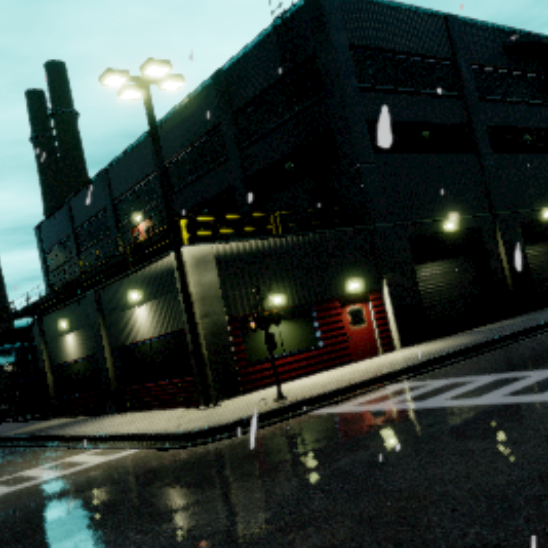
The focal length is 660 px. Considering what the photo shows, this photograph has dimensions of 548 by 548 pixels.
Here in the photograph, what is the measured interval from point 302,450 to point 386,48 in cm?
2187

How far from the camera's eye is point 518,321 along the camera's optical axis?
25.6m

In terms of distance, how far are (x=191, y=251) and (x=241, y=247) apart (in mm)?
1906

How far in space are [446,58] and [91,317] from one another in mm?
19743

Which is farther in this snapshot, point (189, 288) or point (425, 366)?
point (189, 288)

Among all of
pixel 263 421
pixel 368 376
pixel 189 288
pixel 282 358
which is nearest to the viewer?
pixel 263 421

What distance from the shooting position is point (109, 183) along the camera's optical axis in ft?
150

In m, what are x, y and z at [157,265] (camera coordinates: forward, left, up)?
(22.93, 3.78, 0.30)

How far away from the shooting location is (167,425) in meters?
17.2

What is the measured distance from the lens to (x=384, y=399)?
47.5ft

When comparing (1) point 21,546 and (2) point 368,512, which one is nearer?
(2) point 368,512

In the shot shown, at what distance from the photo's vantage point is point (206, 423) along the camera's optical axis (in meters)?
15.6

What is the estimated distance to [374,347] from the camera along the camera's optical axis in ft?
80.6

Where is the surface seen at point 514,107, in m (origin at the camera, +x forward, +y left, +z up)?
(32.68, -12.63, 8.70)

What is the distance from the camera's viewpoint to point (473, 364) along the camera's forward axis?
1698cm

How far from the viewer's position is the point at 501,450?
7.65 metres

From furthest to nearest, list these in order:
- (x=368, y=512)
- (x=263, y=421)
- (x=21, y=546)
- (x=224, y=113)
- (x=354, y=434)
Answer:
1. (x=224, y=113)
2. (x=263, y=421)
3. (x=354, y=434)
4. (x=21, y=546)
5. (x=368, y=512)

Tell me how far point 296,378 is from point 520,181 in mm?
17063

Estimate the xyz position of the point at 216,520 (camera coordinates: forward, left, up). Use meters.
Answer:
(7.87, 0.61, -2.85)

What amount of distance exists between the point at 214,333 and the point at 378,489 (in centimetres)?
1372

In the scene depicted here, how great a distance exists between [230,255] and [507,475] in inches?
626

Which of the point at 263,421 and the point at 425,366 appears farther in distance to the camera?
the point at 425,366

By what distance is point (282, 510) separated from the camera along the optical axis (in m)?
7.57
